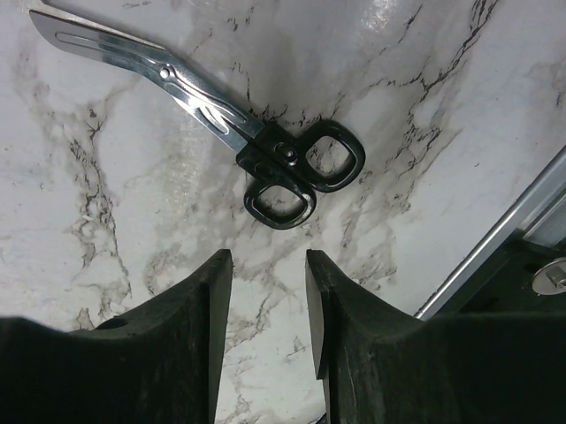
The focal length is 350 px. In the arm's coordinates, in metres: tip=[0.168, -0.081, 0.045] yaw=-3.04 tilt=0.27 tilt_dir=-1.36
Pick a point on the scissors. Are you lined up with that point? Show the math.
Scissors: pixel (271, 155)
Spot straight below the gripper: (272, 211)
Gap right in the image ≈ 0.000 m
Gap up in the image ≈ 0.033 m
Image right, in the arm's axes = (cos(yaw), sin(yaw)) = (cos(-3.04), sin(-3.04)) = (-0.995, -0.101)
Image up, in the arm's axes = (-sin(yaw), cos(yaw)) = (0.101, -0.995)
Move = gap right * image right + gap up * image up = 0.000 * (-0.995, -0.101) + 0.033 * (0.101, -0.995) = (0.003, -0.033) m
Goal = tip + move = (0.168, -0.081) + (0.003, -0.033) = (0.171, -0.114) m
Length of the move = sqrt(0.003^2 + (-0.033)^2) = 0.033 m
Lined up (within 0.02 m)? 0.033 >= 0.02, so no
